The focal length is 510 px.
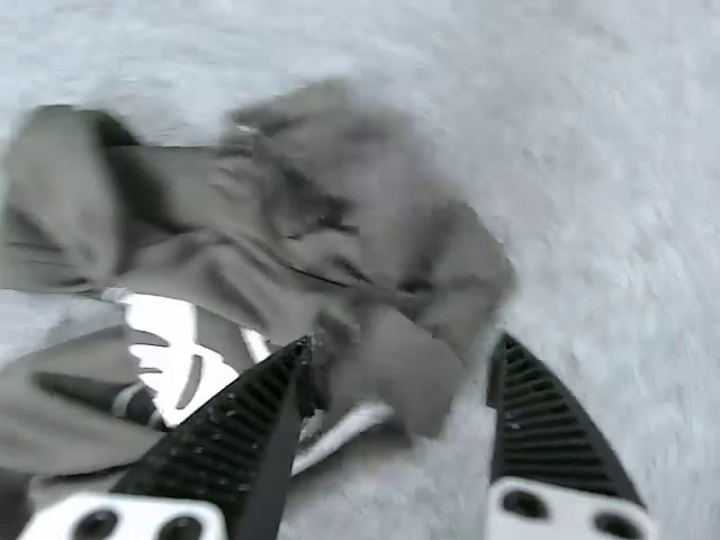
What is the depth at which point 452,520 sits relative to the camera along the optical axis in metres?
0.25

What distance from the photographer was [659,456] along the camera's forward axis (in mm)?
266

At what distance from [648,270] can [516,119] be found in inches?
4.08

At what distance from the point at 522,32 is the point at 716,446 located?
0.24m

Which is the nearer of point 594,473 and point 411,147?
point 594,473

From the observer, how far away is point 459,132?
24.4 cm

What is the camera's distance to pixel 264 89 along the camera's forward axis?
9.09 inches

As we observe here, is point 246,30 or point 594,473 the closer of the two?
point 594,473

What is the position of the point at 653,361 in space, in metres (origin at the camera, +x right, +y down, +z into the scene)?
(0.158, 0.051, 0.266)

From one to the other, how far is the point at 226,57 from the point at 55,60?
0.241ft

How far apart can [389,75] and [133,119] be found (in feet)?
0.39

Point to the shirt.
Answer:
(339, 259)

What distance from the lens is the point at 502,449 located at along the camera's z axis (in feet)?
0.29

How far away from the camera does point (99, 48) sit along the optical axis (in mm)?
230

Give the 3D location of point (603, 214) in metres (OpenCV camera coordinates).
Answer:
(0.128, -0.024, 0.256)

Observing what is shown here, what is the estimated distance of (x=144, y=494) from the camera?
79 millimetres

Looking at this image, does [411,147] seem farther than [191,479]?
Yes

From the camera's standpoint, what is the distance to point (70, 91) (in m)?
0.23
